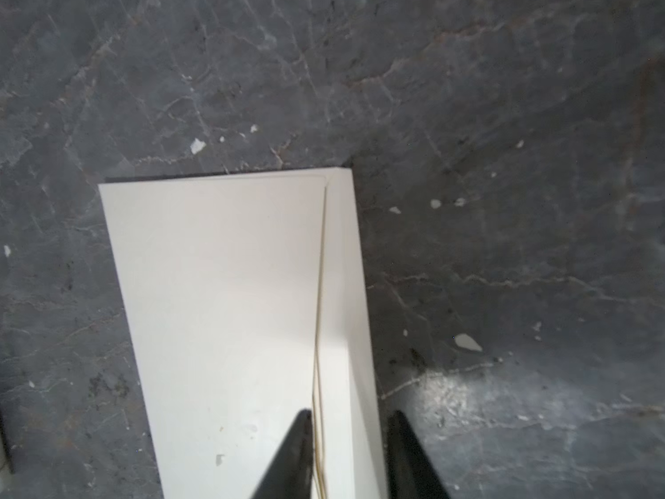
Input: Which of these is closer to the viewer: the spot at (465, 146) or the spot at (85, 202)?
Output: spot at (465, 146)
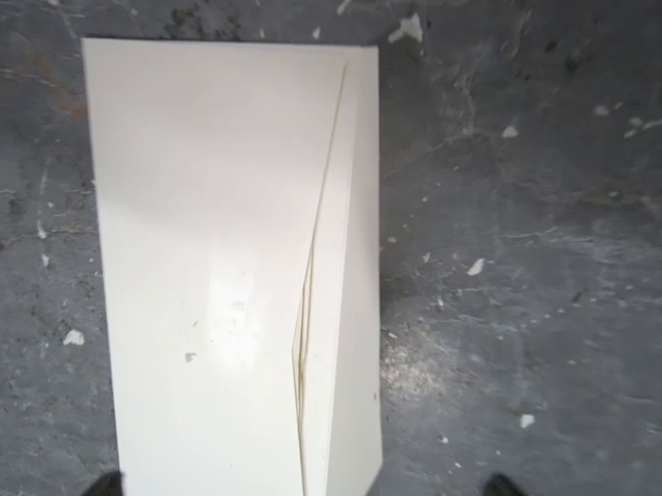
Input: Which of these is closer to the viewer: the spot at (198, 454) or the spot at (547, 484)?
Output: spot at (547, 484)
